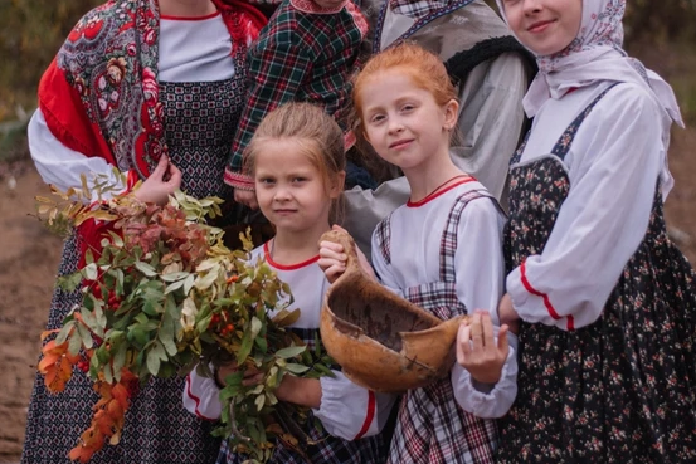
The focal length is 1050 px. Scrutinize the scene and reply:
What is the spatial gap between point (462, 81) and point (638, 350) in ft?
2.77

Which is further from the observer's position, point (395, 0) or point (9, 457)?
point (9, 457)

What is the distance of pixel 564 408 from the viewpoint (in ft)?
7.07

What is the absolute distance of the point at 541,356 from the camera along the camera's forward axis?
2.19 meters

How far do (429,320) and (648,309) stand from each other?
475 millimetres

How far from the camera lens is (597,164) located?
210cm

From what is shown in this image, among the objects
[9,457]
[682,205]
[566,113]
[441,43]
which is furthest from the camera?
[682,205]

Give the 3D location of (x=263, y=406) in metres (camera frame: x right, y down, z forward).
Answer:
(-0.19, 0.39, 2.35)

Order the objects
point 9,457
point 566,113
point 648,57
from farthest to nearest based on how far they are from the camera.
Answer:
point 648,57, point 9,457, point 566,113

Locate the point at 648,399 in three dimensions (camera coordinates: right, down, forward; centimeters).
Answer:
(63, 35, 218)

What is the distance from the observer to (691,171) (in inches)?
331

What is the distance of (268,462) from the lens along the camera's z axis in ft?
8.23

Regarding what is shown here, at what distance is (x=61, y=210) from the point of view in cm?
248

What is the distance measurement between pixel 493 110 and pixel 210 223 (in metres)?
0.81

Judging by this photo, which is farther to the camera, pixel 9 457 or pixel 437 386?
pixel 9 457

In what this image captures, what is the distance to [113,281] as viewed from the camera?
2.34 meters

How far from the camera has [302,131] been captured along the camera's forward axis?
2.38m

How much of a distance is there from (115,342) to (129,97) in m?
0.71

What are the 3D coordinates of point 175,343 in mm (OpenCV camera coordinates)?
(-371, 241, 2277)

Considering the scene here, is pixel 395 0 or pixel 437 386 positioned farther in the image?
pixel 395 0

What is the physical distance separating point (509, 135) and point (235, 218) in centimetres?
77

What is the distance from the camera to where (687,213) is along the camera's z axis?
7.56 metres

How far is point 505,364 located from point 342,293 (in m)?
0.37
